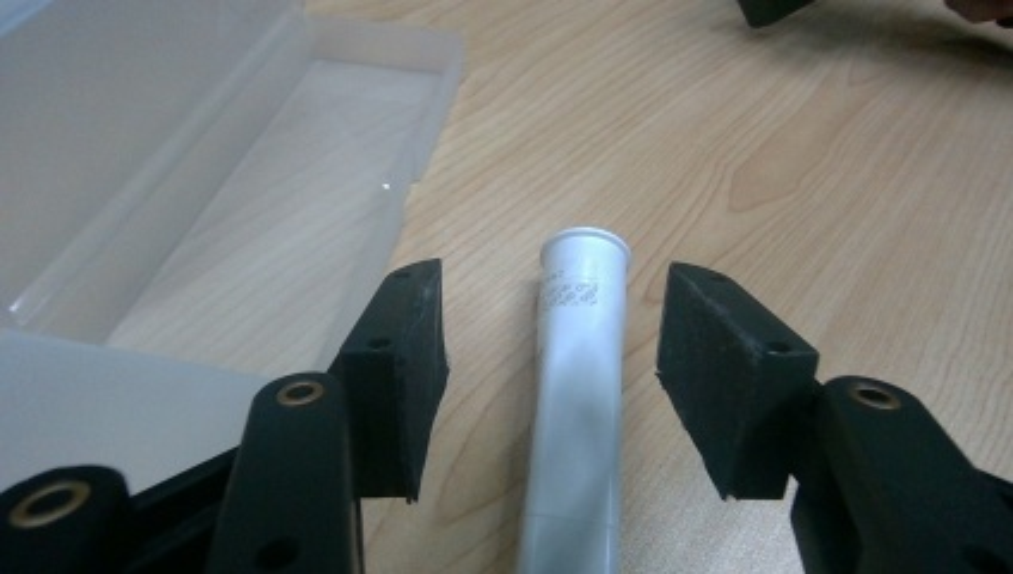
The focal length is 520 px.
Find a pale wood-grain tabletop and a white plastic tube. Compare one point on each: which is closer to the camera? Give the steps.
Pale wood-grain tabletop: pixel (777, 156), depth: about 21.4 cm
White plastic tube: pixel (576, 395), depth: about 12.2 cm
Comparison: 12.2 < 21.4
Closer to the camera: white plastic tube
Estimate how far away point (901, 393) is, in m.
0.068
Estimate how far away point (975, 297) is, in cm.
17.4
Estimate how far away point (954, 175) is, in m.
0.213
